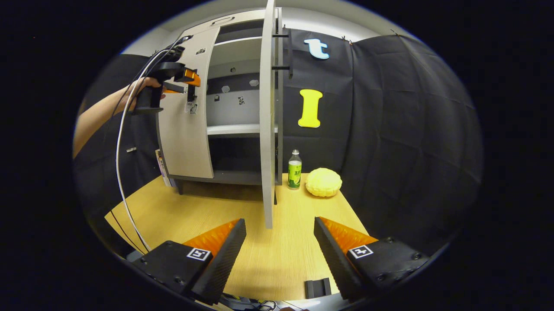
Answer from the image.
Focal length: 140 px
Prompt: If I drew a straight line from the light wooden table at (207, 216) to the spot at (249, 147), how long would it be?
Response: 44.4 cm

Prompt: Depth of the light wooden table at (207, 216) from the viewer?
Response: 44.1 cm

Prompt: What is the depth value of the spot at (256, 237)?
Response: 36.7 cm

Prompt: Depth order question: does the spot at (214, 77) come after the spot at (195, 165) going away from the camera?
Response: yes

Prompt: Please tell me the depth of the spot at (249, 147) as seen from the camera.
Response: 73.0 cm

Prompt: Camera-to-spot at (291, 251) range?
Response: 31.3 cm

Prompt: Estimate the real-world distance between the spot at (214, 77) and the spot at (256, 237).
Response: 86.6 cm

